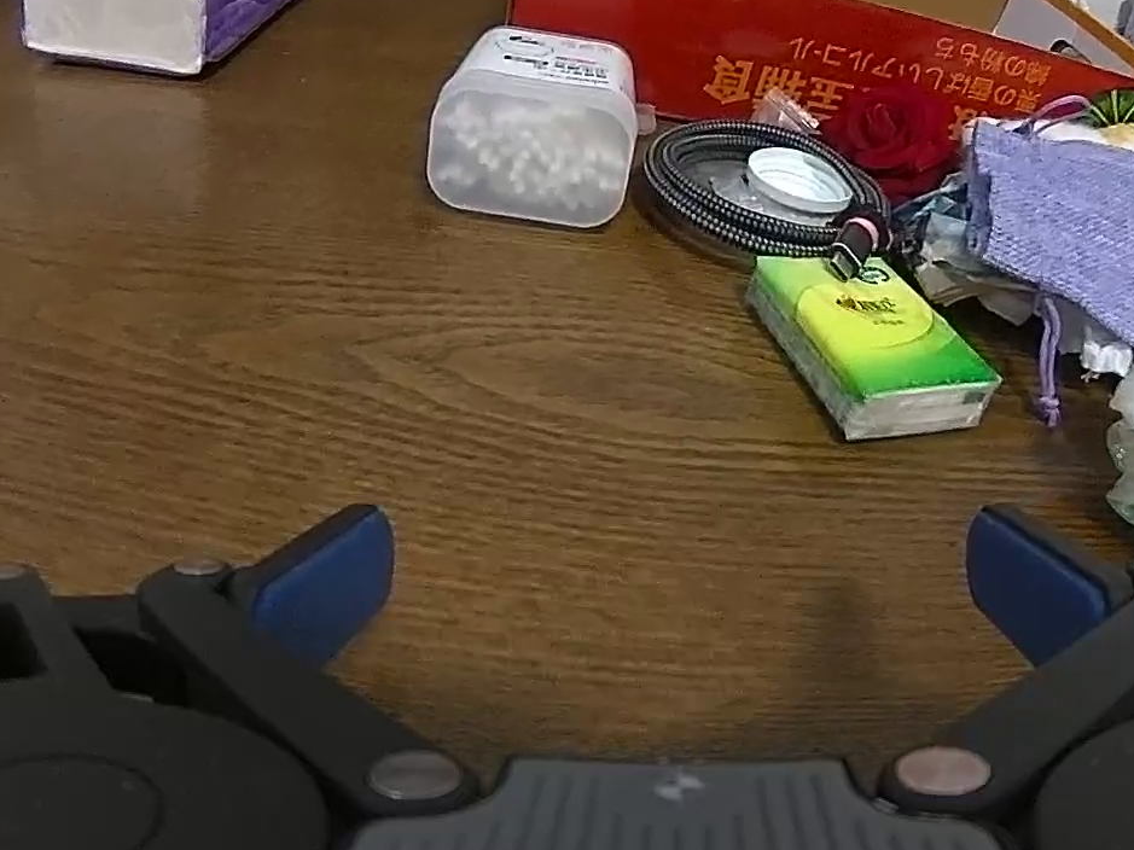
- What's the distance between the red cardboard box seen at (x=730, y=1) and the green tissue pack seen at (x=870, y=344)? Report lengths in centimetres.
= 17.7
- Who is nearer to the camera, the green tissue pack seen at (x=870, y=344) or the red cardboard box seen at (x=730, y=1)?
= green tissue pack
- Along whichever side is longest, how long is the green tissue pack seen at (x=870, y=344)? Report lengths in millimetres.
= 70
